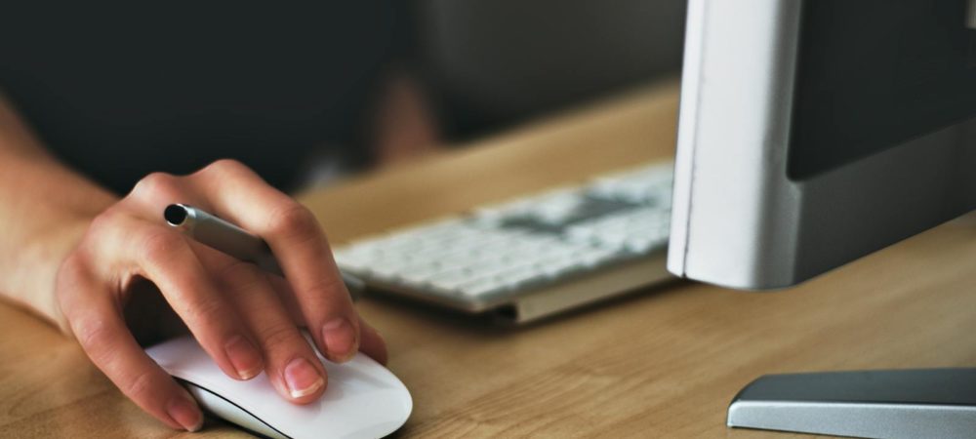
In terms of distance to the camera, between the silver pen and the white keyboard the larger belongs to the white keyboard.
